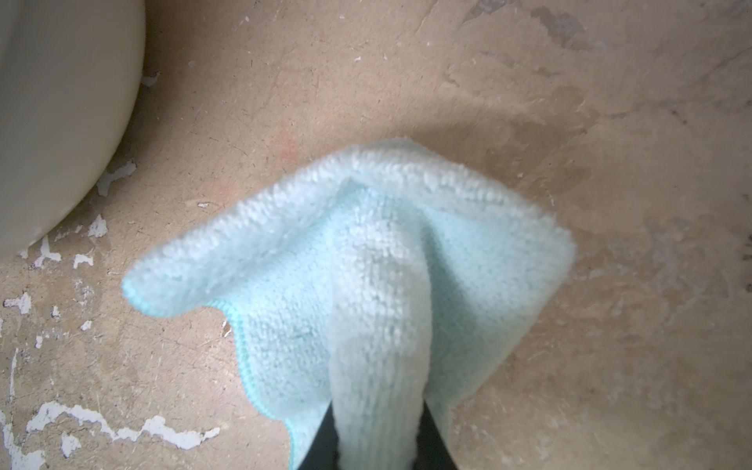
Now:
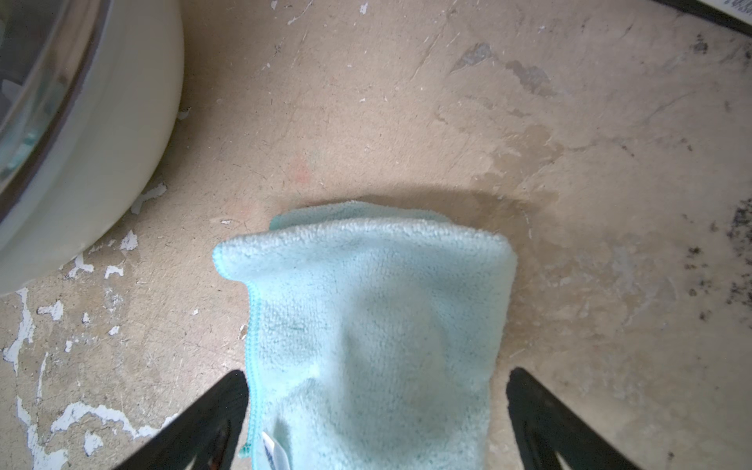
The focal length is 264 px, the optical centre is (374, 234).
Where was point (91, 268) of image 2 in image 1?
[58, 257]
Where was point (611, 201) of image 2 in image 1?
[655, 179]
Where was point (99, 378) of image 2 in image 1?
[73, 376]
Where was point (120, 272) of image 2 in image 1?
[89, 261]
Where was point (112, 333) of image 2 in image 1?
[84, 328]
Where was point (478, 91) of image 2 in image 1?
[496, 45]
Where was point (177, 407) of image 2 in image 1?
[157, 409]
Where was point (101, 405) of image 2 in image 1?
[77, 405]
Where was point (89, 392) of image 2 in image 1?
[63, 391]
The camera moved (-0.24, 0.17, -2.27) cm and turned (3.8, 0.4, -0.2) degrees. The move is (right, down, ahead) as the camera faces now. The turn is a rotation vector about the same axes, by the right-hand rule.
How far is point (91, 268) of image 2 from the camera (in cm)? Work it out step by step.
In image 1: (58, 257)
Lens distortion: small
Without the rotation = (58, 257) rotated by (-3.8, -0.4, 0.2) degrees = (51, 274)
Shift in x = 51 - 91 = -40 px
Pixels from centre = 51 - 374 = -323 px
Depth = (focal length * move right - pixels from centre * move ahead) / shift = (264 * (-0.24) - (-323) * (-2.27)) / (-40) = (-63.36 - 733.21) / (-40) = -796.57 / (-40) = 19.9 cm
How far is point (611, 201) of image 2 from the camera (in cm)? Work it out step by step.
In image 1: (655, 179)
Lens distortion: small
Without the rotation = (655, 179) rotated by (-3.8, -0.4, 0.2) degrees = (648, 198)
Shift in x = 648 - 611 = 37 px
Pixels from centre = 648 - 374 = 274 px
Depth = (focal length * move right - pixels from centre * move ahead) / shift = (264 * (-0.24) - 274 * (-2.27)) / 37 = (-63.36 - (-621.98)) / 37 = 558.62 / 37 = 15.1 cm
